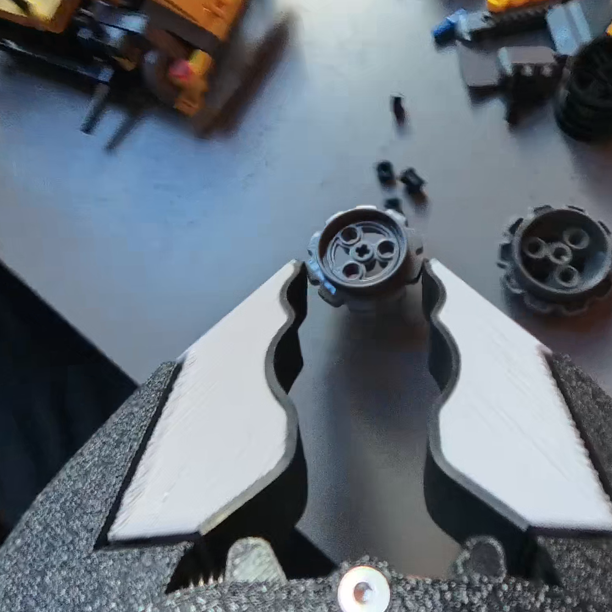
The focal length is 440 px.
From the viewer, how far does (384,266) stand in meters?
0.14

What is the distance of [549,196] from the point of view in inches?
6.09

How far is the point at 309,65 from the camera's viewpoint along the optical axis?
20.0 cm

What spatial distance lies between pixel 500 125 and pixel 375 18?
0.259ft

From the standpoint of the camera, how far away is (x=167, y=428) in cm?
8.2

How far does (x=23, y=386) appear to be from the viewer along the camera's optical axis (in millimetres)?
308

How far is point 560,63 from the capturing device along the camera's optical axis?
0.16 m

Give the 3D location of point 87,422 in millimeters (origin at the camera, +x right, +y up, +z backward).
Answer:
(-129, -72, -294)

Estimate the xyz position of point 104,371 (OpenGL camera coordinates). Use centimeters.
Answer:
(-12.7, -4.3, -31.4)

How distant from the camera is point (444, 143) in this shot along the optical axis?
172mm

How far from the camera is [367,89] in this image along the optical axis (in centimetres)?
18.9

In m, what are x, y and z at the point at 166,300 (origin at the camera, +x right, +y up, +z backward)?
(-0.053, 0.002, -0.188)

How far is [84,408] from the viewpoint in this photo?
0.30 m
